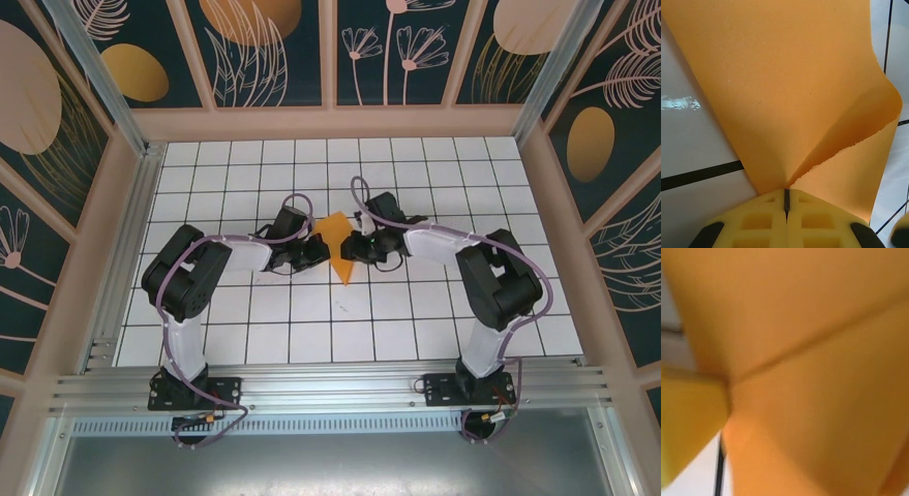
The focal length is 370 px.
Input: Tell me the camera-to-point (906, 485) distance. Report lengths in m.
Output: 0.110
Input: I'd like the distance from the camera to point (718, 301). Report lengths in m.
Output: 0.137
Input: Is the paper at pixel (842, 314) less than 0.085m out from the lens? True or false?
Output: False
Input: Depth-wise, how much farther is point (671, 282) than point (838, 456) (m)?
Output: 0.028
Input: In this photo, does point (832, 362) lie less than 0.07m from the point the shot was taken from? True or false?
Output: False
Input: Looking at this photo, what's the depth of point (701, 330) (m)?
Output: 0.142
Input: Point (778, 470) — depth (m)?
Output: 0.131
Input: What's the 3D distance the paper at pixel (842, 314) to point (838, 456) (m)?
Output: 0.044
